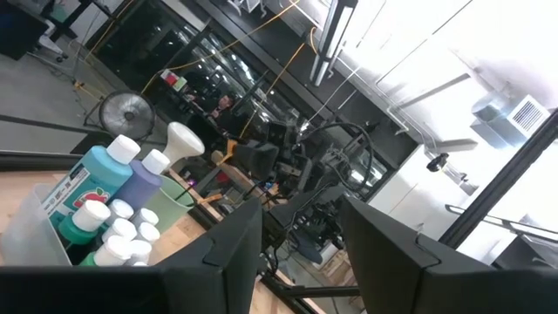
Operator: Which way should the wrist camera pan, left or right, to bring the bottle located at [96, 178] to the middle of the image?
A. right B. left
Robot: B.
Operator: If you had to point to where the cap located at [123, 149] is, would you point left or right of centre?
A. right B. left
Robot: B.
